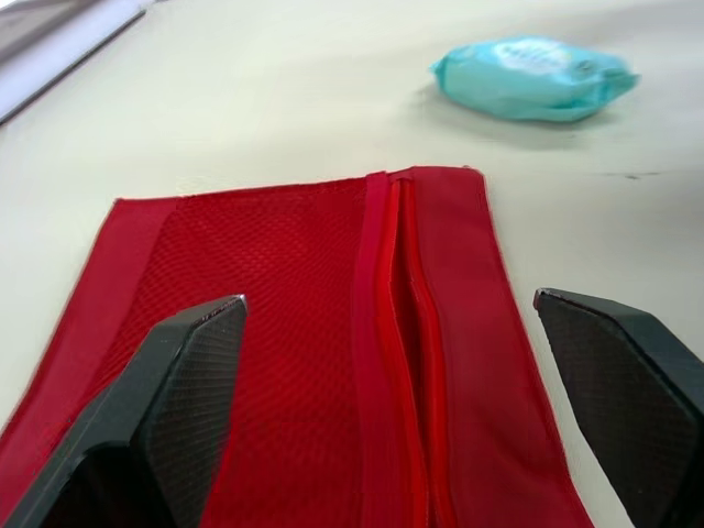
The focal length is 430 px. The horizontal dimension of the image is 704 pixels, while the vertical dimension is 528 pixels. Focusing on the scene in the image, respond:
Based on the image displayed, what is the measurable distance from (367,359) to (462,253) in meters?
0.055

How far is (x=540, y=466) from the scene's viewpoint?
0.108m

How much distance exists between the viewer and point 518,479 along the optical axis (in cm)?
10.7

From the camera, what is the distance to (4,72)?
340 millimetres

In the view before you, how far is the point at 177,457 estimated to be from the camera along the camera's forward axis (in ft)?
0.209

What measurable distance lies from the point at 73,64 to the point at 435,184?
40.3cm

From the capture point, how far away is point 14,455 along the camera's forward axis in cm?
13.3

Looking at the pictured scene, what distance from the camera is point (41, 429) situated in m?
0.138

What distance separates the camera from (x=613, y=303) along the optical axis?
82 mm

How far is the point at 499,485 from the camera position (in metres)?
0.107

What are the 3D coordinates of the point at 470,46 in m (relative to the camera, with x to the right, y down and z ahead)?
(0.062, -0.119, 0.228)

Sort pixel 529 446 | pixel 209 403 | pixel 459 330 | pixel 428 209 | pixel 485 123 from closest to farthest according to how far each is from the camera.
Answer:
pixel 209 403, pixel 529 446, pixel 459 330, pixel 428 209, pixel 485 123

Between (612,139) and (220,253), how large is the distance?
0.181m

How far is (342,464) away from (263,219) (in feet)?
0.372

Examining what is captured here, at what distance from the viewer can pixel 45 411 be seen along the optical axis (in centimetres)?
14.3

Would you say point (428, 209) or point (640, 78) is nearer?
point (428, 209)

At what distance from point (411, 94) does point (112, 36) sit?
386 mm

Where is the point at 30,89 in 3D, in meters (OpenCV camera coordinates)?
(-0.276, -0.152, 0.360)

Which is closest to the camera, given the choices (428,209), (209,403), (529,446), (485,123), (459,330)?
(209,403)

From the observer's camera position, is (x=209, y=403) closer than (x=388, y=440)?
Yes

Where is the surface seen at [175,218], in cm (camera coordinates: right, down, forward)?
(-8.4, -2.3, 20.2)

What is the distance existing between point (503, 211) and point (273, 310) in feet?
0.324

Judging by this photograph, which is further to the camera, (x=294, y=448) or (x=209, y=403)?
(x=294, y=448)
